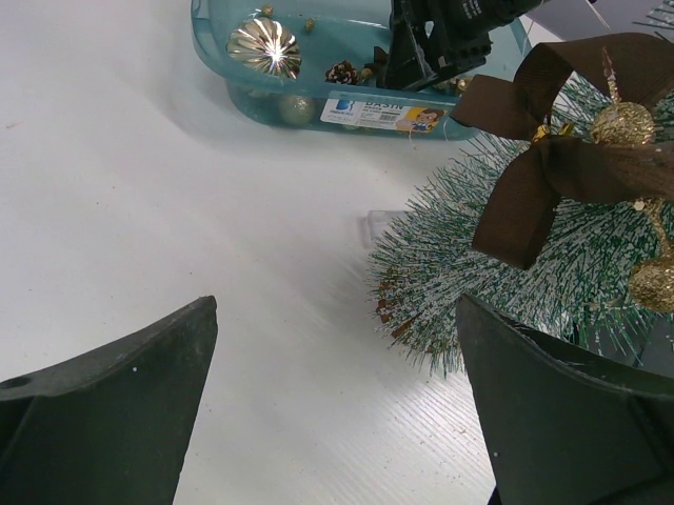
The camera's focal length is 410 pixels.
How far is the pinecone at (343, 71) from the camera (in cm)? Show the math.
Real size ~ 3.4 cm
Edges: (328, 70), (358, 73)
Size in the image = sqrt((358 - 328)**2 + (73 - 70)**2) = 30 px
Depth = focal length * real size / size in the image = 410 * 3.4 / 30 = 46.5 cm
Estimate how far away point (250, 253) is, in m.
0.37
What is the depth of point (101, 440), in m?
0.08
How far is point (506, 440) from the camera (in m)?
0.11
